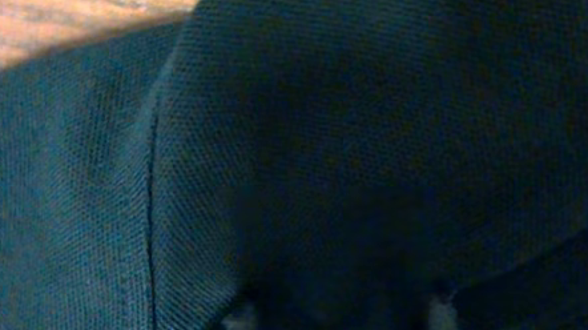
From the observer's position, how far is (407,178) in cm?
10.0

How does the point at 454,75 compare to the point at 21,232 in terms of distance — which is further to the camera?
the point at 21,232

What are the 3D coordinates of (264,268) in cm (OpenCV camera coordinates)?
(-0.7, 2.5, 10.7)

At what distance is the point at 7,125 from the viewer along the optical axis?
111 millimetres

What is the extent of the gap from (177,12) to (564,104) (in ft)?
0.299

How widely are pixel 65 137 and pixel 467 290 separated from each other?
0.106 meters

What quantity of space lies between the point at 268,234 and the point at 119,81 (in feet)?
0.164

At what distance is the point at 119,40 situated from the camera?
0.100 metres

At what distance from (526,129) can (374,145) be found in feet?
0.119

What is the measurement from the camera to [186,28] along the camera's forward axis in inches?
3.83

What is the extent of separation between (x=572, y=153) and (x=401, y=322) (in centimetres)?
5.8

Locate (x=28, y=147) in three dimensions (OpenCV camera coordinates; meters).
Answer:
(-0.065, -0.004, 0.113)

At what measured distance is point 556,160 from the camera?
9.6cm

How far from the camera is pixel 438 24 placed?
94 millimetres

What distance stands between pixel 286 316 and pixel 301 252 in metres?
0.017

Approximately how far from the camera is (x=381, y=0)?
94 mm

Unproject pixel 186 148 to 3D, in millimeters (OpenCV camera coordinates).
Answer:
(-24, -4, 100)

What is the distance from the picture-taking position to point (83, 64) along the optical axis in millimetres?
104

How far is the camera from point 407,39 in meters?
0.095
